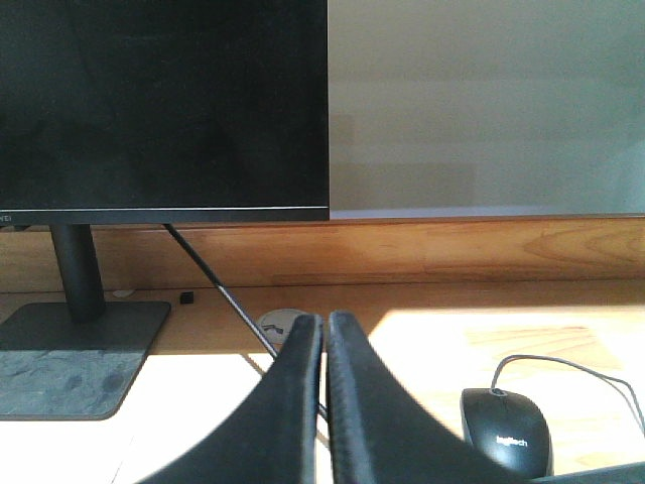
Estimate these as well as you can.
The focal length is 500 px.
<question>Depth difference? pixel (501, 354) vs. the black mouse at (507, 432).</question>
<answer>From the camera, pixel (501, 354) is more distant than the black mouse at (507, 432) by 0.139 metres.</answer>
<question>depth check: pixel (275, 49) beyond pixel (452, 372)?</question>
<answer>No</answer>
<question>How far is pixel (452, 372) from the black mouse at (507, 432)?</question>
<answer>The distance from pixel (452, 372) to the black mouse at (507, 432) is 0.115 metres.</answer>
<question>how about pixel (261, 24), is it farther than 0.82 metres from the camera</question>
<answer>No</answer>
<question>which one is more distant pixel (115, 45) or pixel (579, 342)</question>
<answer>Of pixel (115, 45) and pixel (579, 342), the one farther from the camera is pixel (579, 342).</answer>
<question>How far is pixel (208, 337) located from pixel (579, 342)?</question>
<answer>The Euclidean distance from pixel (208, 337) to pixel (579, 342) measures 0.386 metres.</answer>
